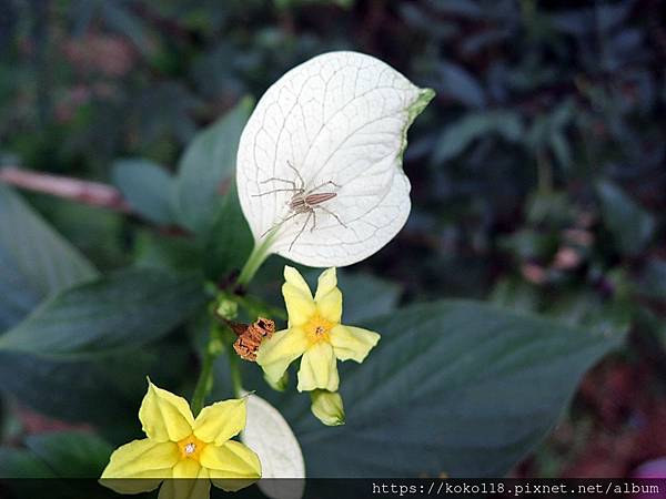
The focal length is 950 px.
teleop here, will the yellow flower at (313,335) fit between the pads at 0.011 metres open?
A) Yes B) No
-> B) No
Measure the width of the yellow flower petal at (140,466) from the image. (in m) A rough figure will do.
-> 0.01 metres
How far should the jaws open to grab the white bract at (332,156)?
A) 0.03 metres B) 0.02 metres
-> A) 0.03 metres
For a two-finger grasp, how wide is the dark green leaf at (451,391)?
A) 0.01 metres B) 0.03 metres C) 0.02 metres D) 0.04 metres
-> D) 0.04 metres
How do the lynx spider on white bract at (302,202) and the dark green leaf at (451,391) compare, which is closer to the camera?
A) the dark green leaf B) the lynx spider on white bract
-> B) the lynx spider on white bract
What is the direct line distance between the lynx spider on white bract at (302,202) and the yellow flower at (313,335)?
A) 0.03 metres B) 0.01 metres
-> A) 0.03 metres
Tell me how far into the scene the white bract at (332,156) sits, measured from the camera.
A) 0.09 metres B) 0.18 metres
-> B) 0.18 metres
